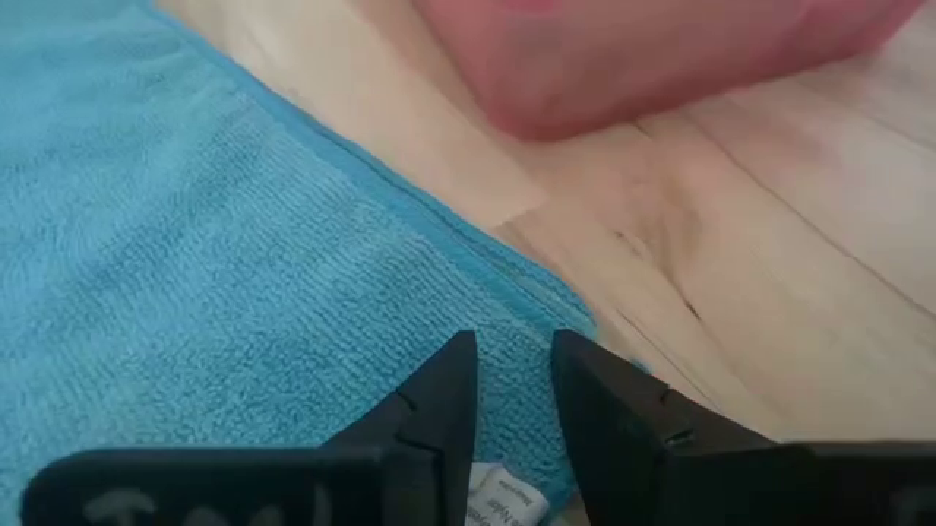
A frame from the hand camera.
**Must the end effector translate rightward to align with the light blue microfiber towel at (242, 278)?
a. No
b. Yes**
a.

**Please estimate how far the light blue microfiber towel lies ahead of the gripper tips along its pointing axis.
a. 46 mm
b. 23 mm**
b.

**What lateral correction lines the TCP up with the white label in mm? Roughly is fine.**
3 mm left.

